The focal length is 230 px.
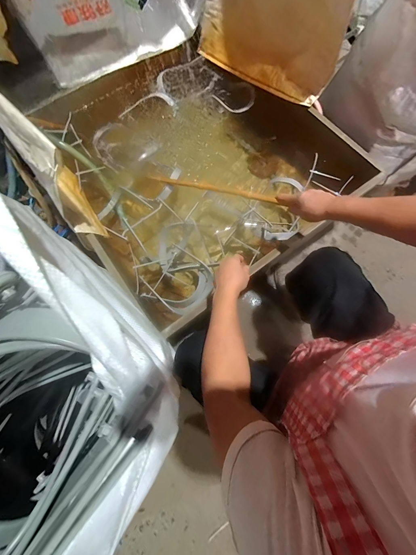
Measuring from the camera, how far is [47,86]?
77.4 cm

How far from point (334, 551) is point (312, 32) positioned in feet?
3.425

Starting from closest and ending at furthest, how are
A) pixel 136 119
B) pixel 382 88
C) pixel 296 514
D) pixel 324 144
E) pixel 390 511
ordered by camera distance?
pixel 390 511 < pixel 296 514 < pixel 382 88 < pixel 324 144 < pixel 136 119

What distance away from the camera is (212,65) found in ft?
2.963

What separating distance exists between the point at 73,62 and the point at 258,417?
1.142m

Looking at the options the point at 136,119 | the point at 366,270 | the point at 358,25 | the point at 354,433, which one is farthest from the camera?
the point at 358,25

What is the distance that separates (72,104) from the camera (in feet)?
2.725

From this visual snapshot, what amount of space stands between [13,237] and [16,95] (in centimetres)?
94.6

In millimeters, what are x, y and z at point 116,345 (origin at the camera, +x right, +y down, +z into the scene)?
(-66, 49, 167)

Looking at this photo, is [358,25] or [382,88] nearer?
[382,88]

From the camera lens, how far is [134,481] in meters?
0.176

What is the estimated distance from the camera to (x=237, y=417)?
0.288m

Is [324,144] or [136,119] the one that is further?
[136,119]

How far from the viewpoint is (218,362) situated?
0.344m

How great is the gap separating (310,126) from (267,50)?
288 millimetres

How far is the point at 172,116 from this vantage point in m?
0.874

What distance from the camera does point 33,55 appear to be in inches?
29.20

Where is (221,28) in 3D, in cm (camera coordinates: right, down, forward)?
(4.9, -87.9, 81.7)

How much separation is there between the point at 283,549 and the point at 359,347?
20.8 cm

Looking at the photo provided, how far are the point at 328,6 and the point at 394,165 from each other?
1.591 feet

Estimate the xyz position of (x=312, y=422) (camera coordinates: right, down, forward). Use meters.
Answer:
(0.104, 0.145, 0.232)

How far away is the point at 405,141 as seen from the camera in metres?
0.664

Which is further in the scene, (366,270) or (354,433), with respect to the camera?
(366,270)
